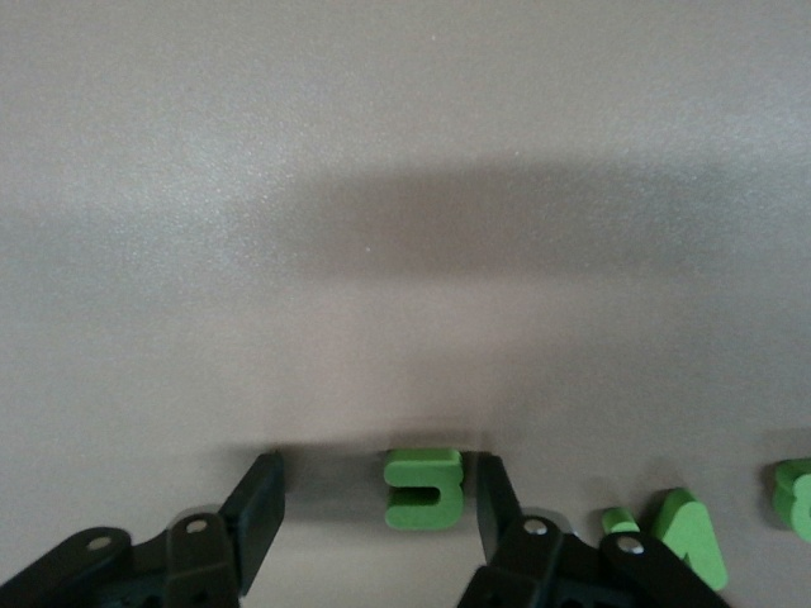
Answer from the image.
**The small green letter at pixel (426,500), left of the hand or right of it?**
Right.

